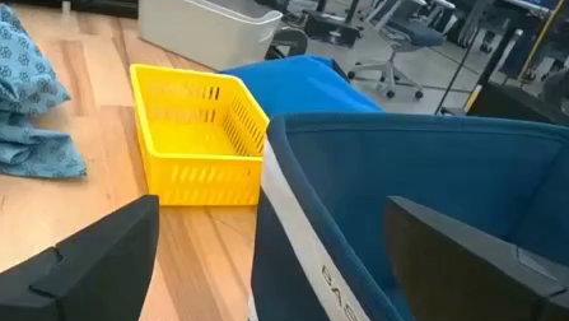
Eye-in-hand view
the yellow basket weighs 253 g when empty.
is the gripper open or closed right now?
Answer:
it's open
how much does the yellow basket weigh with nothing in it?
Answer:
it weighs 253 g when empty.
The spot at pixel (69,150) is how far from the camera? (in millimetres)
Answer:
301 mm
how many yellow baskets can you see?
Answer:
there's one yellow basket.
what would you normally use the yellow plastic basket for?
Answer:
it's normally used for holding and carrying small items.
